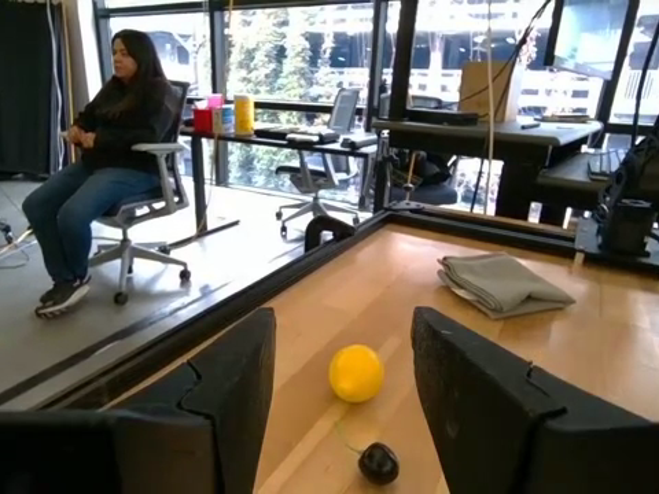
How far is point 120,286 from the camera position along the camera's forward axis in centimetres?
214.9

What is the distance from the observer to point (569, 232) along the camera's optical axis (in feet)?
2.529

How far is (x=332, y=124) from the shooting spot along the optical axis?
2.625 meters

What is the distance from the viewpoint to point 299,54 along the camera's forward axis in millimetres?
3354

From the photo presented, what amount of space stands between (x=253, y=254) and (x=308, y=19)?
1829 mm

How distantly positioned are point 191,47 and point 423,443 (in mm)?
3830

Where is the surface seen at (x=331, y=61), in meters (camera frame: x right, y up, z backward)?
(0.009, 1.378, -3.304)

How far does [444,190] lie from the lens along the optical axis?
2.583 metres

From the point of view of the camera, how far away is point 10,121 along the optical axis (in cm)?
350.0

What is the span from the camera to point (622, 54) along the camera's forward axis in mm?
1074

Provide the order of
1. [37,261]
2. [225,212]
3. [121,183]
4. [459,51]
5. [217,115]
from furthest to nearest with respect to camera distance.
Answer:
[225,212] > [459,51] > [37,261] > [217,115] > [121,183]

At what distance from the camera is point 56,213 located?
1.900m

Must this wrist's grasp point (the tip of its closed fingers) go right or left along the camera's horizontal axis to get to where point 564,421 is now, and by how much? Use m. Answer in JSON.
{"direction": "right", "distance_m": 0.026}

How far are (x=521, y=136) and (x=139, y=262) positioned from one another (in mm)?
2232

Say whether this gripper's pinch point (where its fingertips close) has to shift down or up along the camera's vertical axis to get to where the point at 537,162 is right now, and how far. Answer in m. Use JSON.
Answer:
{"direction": "up", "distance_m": 0.200}

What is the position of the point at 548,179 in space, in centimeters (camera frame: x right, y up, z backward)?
(46.0, 14.3, -96.1)

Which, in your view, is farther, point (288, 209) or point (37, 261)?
point (288, 209)

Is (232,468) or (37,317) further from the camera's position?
(37,317)

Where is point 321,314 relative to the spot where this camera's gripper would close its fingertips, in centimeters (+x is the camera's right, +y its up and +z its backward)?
(-1.3, -5.5, -38.3)

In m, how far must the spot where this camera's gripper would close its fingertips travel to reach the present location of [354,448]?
0.239

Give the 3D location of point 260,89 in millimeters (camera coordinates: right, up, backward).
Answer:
(-554, 1244, -3501)

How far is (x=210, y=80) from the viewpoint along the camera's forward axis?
11.642 feet

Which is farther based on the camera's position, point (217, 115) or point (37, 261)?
point (37, 261)

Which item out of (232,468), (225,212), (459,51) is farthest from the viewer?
(225,212)

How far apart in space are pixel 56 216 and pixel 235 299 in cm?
171.4

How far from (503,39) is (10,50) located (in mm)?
3647

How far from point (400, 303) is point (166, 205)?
174.3cm
